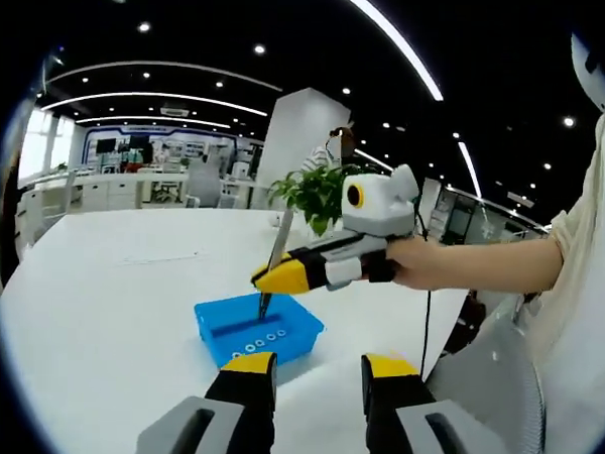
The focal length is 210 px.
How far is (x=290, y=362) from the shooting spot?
0.880ft

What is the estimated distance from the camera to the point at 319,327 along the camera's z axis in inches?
11.57

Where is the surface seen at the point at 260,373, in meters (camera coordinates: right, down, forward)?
(-0.020, 0.064, 0.077)

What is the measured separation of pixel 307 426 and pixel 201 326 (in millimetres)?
187

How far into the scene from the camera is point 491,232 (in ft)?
11.494

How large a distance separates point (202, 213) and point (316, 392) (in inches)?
37.47

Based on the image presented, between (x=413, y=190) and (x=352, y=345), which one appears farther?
(x=352, y=345)

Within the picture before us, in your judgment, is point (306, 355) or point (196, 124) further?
point (196, 124)

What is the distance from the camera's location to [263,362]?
0.086 metres

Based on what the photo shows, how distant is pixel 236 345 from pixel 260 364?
235 mm

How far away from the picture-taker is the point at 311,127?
10.013 feet

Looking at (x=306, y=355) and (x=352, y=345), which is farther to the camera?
(x=352, y=345)

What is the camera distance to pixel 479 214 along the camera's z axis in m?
3.754

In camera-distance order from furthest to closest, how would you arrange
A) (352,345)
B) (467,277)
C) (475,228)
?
(475,228) → (352,345) → (467,277)

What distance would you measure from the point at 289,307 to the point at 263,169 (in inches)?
136.72

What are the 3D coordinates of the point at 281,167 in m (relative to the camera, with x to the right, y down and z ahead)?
(-0.328, -0.916, 3.209)

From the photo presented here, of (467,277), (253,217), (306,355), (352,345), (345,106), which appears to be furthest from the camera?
(345,106)

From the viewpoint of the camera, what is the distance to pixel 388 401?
5.3cm

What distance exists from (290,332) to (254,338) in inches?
2.61

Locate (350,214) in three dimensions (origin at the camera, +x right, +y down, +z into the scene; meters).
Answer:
(0.056, -0.015, 0.245)

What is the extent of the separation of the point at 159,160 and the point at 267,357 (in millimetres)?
5452

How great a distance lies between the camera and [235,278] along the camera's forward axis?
1.543 ft

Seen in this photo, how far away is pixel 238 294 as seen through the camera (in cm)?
41.5
